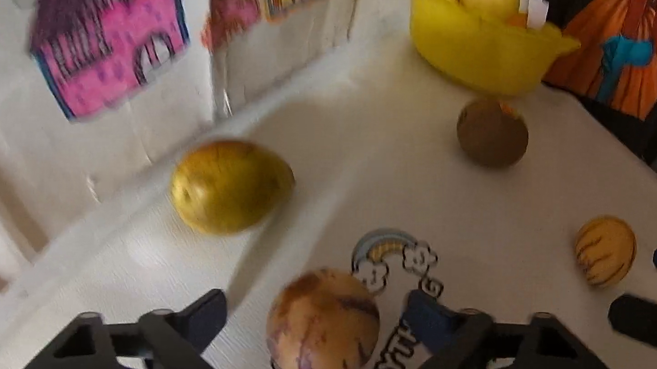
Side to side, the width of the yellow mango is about 6.3 cm.
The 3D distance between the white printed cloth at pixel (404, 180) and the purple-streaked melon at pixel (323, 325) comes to 14.1 cm.
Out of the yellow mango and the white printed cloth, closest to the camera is the yellow mango.
